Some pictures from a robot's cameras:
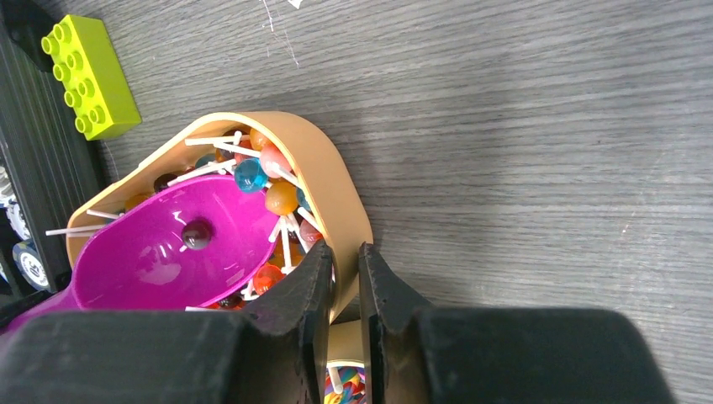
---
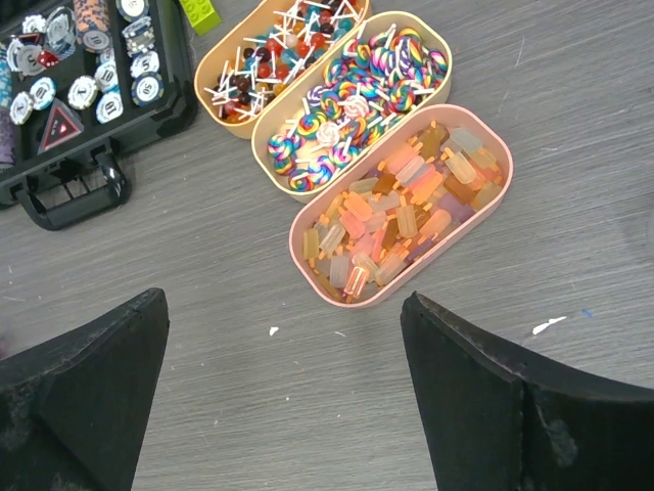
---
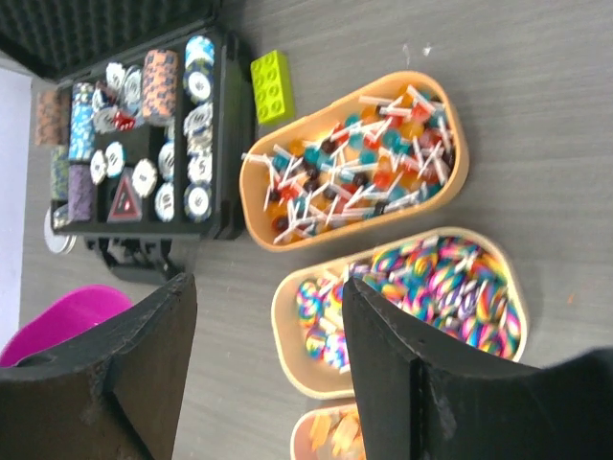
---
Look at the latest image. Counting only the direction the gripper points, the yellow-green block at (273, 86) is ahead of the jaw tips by 10.9 inches.
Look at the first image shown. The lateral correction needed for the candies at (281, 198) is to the left.
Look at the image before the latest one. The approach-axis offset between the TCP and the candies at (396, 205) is 7.5 inches.
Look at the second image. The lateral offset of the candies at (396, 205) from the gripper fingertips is 3.7 inches to the right.
